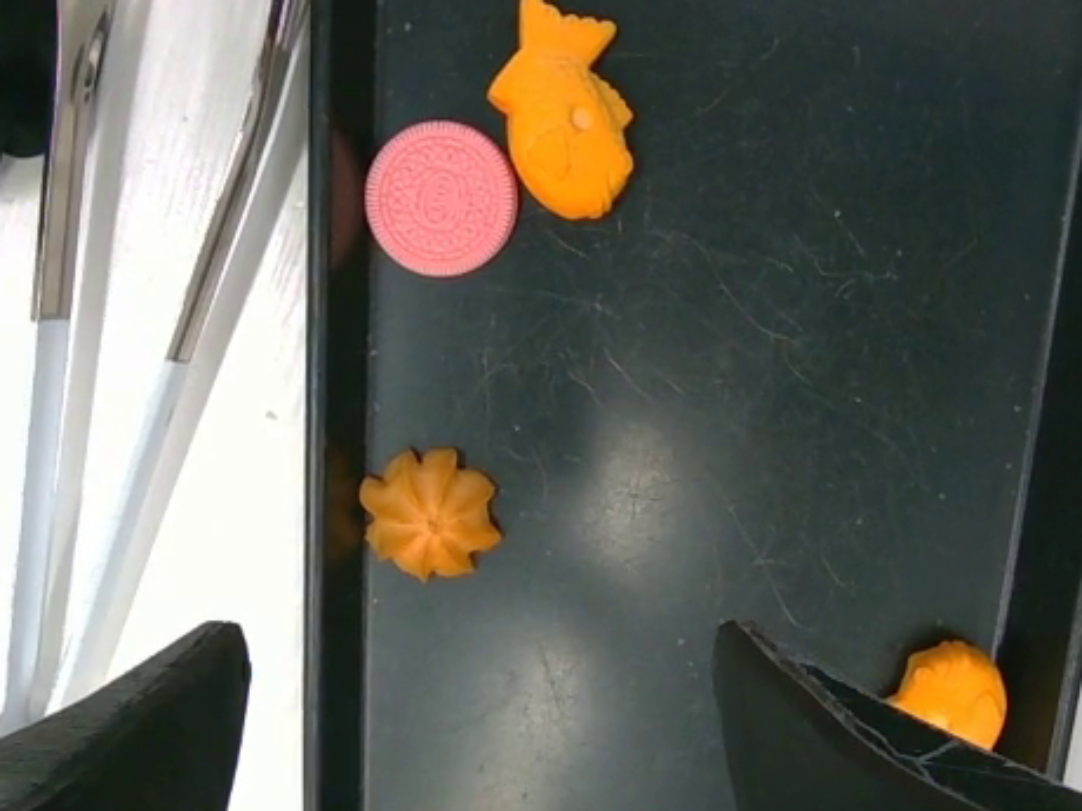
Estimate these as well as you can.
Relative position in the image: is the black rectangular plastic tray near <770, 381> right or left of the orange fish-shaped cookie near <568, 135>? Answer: right
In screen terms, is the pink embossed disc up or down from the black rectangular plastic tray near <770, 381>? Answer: up
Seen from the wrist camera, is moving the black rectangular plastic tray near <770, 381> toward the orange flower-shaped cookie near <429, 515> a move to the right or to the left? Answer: left
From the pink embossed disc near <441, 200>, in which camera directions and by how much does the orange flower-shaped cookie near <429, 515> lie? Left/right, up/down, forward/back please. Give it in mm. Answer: 4 to the left; 93 down; 16 forward
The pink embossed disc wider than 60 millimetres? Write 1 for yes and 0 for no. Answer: 0
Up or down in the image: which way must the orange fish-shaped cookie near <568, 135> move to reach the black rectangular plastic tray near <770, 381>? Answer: down
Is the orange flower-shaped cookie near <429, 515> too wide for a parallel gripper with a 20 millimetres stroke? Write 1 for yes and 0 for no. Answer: 1
